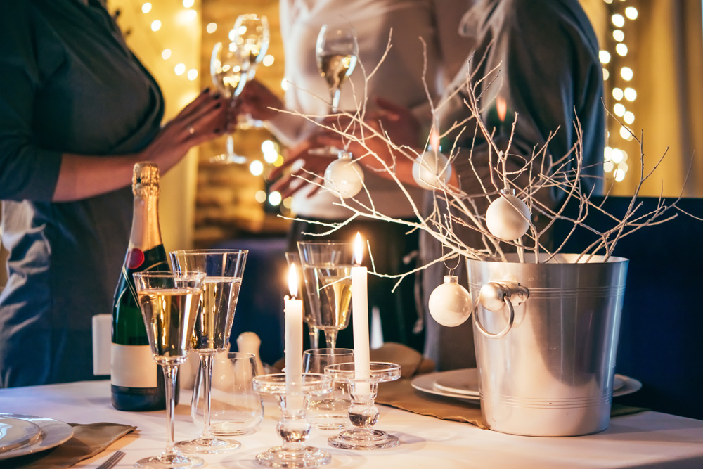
(1) Compute the depth of the white plate located at (470,384) in camera coordinates. [m] Leave out the unit.
Solution: 1.38
(2) Tell me the distance from the viewpoint to the point at (507,95). [m] Leave out the unit.
Solution: 1.57
(3) Please tell me whether the silver ice bucket located at (547,343) or the champagne bottle located at (127,311) is farther from the camera.
Solution: champagne bottle
(4) Looking at this photo, what's the depth of the wine glass located at (212,325) in m? Leave out the unit.
Solution: 1.18
(5) Determine whether the point at (583,93) or the clear glass candlestick located at (363,406) is closer to the camera.
Solution: clear glass candlestick located at (363,406)
